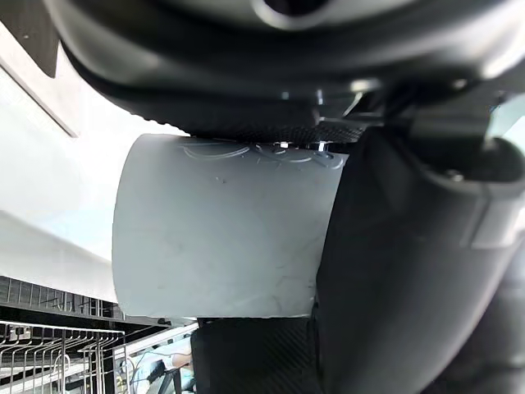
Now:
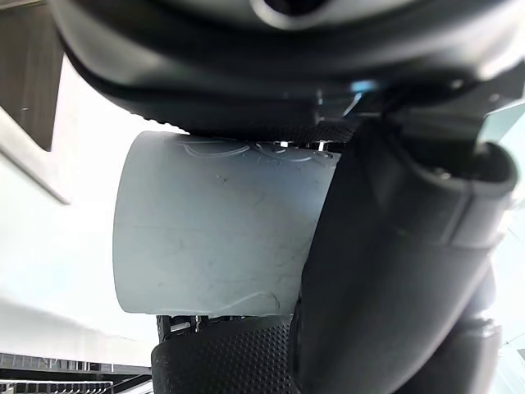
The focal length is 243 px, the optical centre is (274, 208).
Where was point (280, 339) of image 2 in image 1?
hidden
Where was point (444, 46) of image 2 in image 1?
on the gripper
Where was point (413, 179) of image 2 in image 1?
on the gripper
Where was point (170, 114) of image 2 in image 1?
on the gripper
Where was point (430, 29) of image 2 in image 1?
on the gripper
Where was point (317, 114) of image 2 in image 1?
on the gripper
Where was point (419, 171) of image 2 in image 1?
on the gripper
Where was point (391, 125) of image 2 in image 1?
on the gripper
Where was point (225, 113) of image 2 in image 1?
on the gripper
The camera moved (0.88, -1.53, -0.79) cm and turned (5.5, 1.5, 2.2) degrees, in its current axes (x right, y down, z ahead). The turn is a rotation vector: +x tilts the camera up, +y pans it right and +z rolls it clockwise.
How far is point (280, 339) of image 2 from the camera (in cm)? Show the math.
Same point in image 1: hidden, so can't triangulate
Depth by eye ~ 13.6 cm
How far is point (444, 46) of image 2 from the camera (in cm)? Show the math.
Same point in image 1: it moves with the camera, so can't triangulate
Depth by eye ~ 4.0 cm
